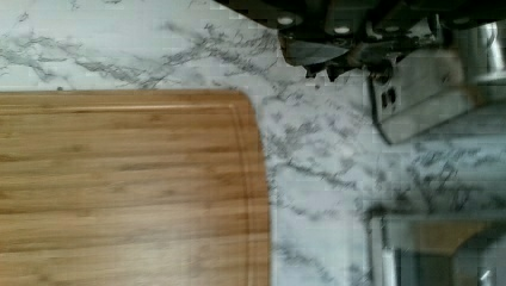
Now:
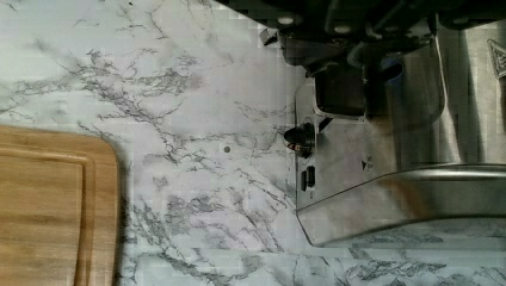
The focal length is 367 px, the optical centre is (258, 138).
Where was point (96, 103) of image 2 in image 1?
[220, 65]
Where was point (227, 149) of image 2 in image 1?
[317, 87]
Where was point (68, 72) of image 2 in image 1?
[195, 44]
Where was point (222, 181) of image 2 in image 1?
[318, 110]
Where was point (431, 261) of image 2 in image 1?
[470, 147]
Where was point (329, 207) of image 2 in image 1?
[414, 112]
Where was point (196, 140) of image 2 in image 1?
[294, 83]
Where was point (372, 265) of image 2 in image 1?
[430, 154]
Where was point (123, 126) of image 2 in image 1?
[243, 80]
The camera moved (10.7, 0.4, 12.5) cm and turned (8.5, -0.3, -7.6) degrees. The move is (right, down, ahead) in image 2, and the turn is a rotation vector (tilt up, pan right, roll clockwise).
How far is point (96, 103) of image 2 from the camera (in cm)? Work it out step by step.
In image 1: (220, 65)
Lens distortion: small
With the camera's turn undone = (220, 65) rotated by (-8.5, 0.3, 7.6) degrees = (229, 116)
Disparity in x = 229 − 96 = 133 px
Pixels from centre = 229 − 258 = -29 px
Depth = (focal length × move right − pixels from centre × move ahead) / disparity = (367 × 10.7 − (-29) × 12.5) / 133 = (3926.9 − (-362.5)) / 133 = 4289.4 / 133 = 32.3 cm
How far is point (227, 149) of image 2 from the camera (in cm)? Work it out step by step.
In image 1: (317, 87)
Lens distortion: small
With the camera's turn undone = (317, 87) rotated by (-8.5, 0.3, 7.6) degrees = (321, 150)
Disparity in x = 321 − 227 = 94 px
Pixels from centre = 321 − 258 = 63 px
Depth = (focal length × move right − pixels from centre × move ahead) / disparity = (367 × 10.7 − 63 × 12.5) / 94 = (3926.9 − 787.5) / 94 = 3139.4 / 94 = 33.4 cm
